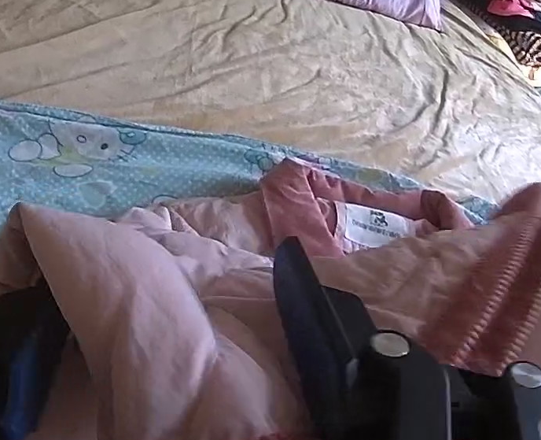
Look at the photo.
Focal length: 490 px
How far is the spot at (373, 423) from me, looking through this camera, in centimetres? around 7.4cm
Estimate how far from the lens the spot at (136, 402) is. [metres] around 0.088m
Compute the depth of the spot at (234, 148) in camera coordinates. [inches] around 19.3in
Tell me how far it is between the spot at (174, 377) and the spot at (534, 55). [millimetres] around 1720mm
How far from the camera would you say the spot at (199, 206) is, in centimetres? around 39.5cm
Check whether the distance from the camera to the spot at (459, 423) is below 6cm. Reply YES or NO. NO
